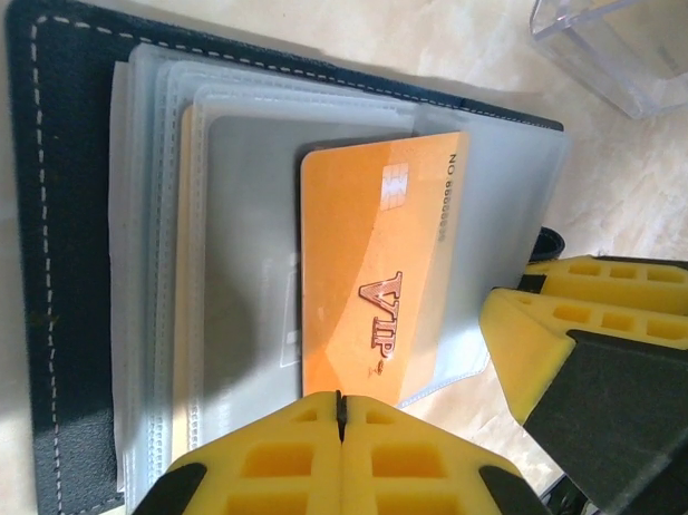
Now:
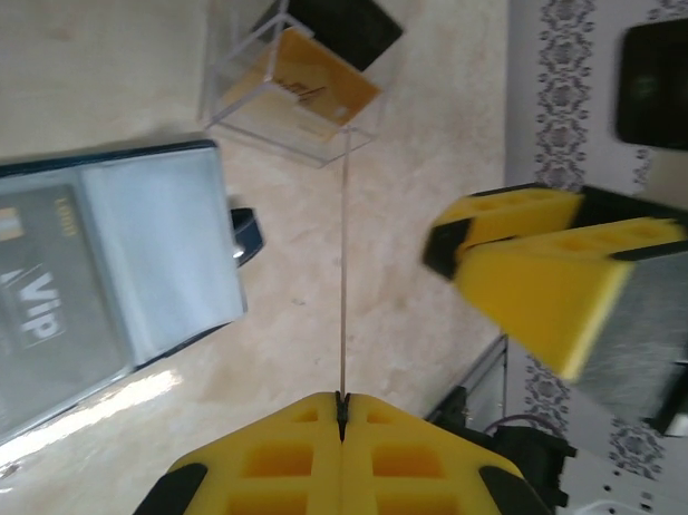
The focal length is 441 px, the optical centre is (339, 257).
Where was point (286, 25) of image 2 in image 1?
out of view
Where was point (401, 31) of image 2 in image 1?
out of view
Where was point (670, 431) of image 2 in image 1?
out of view
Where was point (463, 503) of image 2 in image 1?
on the gripper
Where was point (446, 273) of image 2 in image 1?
moved
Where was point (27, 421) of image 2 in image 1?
hidden
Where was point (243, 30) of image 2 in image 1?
out of view
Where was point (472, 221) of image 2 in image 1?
moved
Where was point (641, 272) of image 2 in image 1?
moved
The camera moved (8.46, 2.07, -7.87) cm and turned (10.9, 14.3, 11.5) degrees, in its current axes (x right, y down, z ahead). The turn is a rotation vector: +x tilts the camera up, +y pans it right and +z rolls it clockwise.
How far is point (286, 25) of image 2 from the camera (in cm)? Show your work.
Match in image 1: out of view, so can't triangulate
Estimated depth ≈ 21.1 cm
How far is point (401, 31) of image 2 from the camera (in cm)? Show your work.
Match in image 1: out of view, so can't triangulate
Estimated depth ≈ 27.3 cm
